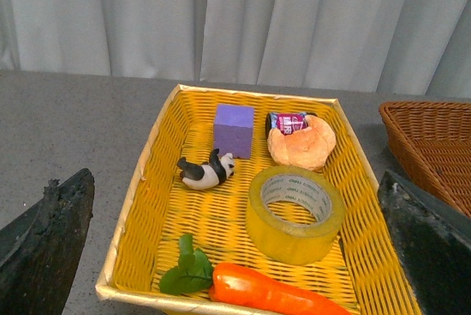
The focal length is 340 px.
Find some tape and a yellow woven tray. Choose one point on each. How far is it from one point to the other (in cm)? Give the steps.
Tape: at (294, 244), depth ≈ 35.4 cm
Yellow woven tray: at (362, 278), depth ≈ 35.3 cm
Offset across the image ≈ 8.0 cm
Depth offset = 35.4 - 35.3 = 0.1 cm
Total distance = sqrt(offset across the image^2 + depth offset^2) = sqrt(8.0^2 + 0.1^2) = 8.0 cm
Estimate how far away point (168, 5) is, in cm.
64.9
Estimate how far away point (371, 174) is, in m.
0.415
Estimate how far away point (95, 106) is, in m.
0.636
